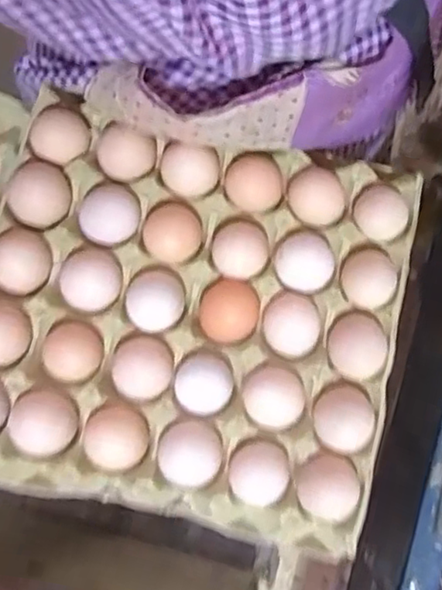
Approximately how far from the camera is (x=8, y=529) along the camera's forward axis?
61.5 cm

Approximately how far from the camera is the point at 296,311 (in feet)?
1.413

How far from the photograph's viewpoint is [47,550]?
0.590m

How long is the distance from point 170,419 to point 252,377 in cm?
6.2

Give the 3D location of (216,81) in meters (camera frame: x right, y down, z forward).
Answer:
(-0.003, -0.137, 0.382)

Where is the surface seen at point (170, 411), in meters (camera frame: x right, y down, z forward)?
(-0.033, 0.078, 0.418)

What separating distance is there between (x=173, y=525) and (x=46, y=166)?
48.0cm

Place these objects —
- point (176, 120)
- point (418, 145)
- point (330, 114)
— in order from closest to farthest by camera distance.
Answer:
1. point (176, 120)
2. point (330, 114)
3. point (418, 145)

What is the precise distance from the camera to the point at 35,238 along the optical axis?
16.94 inches

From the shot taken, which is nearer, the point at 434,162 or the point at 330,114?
the point at 330,114

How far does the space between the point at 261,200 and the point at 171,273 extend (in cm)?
8.5

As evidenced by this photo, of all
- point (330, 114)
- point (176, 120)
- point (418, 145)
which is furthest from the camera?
point (418, 145)

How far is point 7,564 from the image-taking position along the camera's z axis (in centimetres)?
55.5

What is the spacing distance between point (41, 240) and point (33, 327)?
0.060 m

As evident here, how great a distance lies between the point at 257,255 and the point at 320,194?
2.58 inches

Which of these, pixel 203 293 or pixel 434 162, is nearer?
pixel 203 293

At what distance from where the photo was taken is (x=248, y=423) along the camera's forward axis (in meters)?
0.418

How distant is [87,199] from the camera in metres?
0.435

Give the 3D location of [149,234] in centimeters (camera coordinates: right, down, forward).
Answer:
(-5.1, -4.4, 43.4)

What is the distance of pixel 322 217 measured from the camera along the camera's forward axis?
44.3cm

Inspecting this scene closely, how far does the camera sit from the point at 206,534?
74.4 cm

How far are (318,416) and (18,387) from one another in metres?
0.203

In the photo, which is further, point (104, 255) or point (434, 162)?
point (434, 162)
